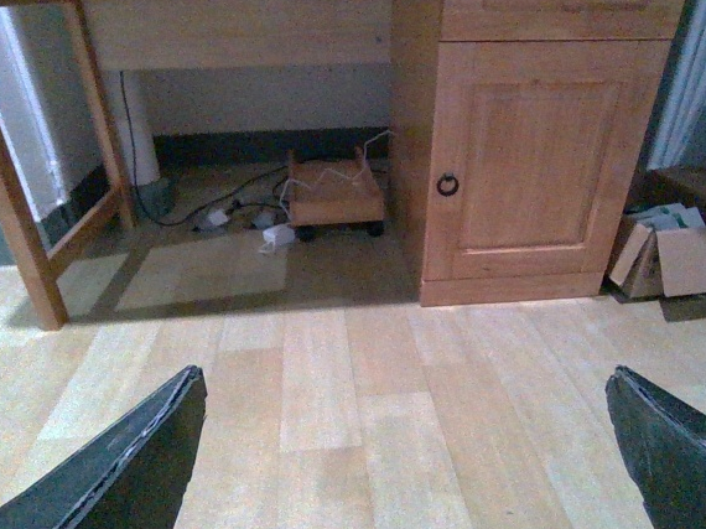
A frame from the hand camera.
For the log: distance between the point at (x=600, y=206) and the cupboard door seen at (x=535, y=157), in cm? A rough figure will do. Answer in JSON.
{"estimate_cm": 18}
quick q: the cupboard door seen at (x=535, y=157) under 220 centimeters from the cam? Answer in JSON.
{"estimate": true}
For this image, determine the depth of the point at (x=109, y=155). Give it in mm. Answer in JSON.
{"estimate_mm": 1372}
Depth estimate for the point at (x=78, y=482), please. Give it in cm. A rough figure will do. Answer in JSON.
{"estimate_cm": 7}
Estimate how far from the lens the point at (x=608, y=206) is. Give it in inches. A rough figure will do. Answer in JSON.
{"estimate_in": 39}
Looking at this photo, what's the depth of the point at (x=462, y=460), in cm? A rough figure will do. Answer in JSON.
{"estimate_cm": 73}
